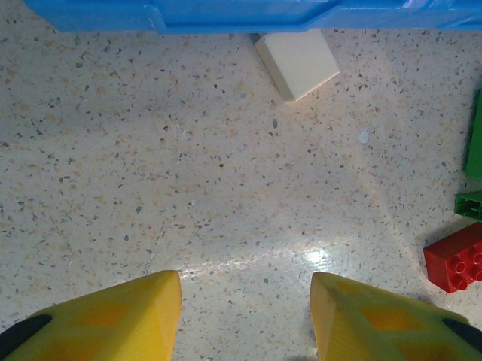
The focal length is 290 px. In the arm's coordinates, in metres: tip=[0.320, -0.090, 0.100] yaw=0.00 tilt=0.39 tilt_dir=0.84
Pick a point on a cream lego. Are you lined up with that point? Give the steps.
Cream lego: pixel (297, 64)
Spot straight below the gripper: (206, 210)
Offset right in the image: about 0.048 m
Offset up in the image: about 0.084 m
Image right, in the arm's axes = (cos(yaw), sin(yaw)) = (cos(0.00), sin(0.00)) = (1.000, 0.000)
Image up, in the arm's axes = (-sin(yaw), cos(yaw)) = (0.000, 1.000)
Move = offset right * image right + offset up * image up = 0.048 * (1.000, 0.000) + 0.084 * (0.000, 1.000) = (0.048, 0.084) m
Target = tip + move = (0.320, -0.090) + (0.048, 0.084) = (0.368, -0.006) m
Distance to move = sqrt(0.048^2 + 0.084^2) = 0.097 m
Lined up (within 0.02 m)? 0.097 >= 0.02, so no
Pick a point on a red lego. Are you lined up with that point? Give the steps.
Red lego: pixel (456, 259)
Spot straight below the gripper: (206, 210)
Offset right in the image: about 0.178 m
Offset up in the image: about -0.045 m
Image right, in the arm's axes = (cos(yaw), sin(yaw)) = (cos(0.00), sin(0.00)) = (1.000, 0.000)
Image up, in the arm's axes = (-sin(yaw), cos(yaw)) = (0.000, 1.000)
Move = offset right * image right + offset up * image up = 0.178 * (1.000, 0.000) + (-0.045) * (0.000, 1.000) = (0.178, -0.045) m
Target = tip + move = (0.320, -0.090) + (0.178, -0.045) = (0.498, -0.135) m
Distance to move = sqrt(0.178^2 + (-0.045)^2) = 0.184 m
Lined up (within 0.02 m)? 0.184 >= 0.02, so no
